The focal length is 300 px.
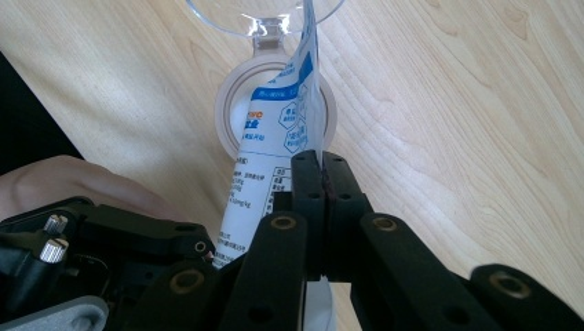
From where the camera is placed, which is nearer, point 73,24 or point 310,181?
point 310,181

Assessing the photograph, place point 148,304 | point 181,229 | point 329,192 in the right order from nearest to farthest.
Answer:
point 148,304 < point 329,192 < point 181,229

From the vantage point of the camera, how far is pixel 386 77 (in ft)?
0.959

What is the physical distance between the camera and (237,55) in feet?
0.912

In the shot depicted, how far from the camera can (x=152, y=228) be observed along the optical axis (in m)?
0.119

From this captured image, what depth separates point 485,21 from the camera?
0.301 meters

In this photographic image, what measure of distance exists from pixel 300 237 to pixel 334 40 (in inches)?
10.19

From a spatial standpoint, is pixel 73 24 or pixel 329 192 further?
pixel 73 24

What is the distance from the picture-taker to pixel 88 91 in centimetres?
26.5

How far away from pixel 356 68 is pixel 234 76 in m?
0.147

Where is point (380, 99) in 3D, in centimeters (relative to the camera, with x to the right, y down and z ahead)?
(8.8, -6.5, 29.2)

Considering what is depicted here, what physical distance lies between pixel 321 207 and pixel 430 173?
0.253 metres

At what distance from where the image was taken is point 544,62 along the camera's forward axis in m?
0.308

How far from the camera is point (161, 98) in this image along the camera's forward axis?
0.272 metres

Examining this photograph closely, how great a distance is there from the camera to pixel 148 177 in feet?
0.894

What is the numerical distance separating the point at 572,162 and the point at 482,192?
106 millimetres

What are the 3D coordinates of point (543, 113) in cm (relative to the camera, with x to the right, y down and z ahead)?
(26.4, -5.5, 31.0)
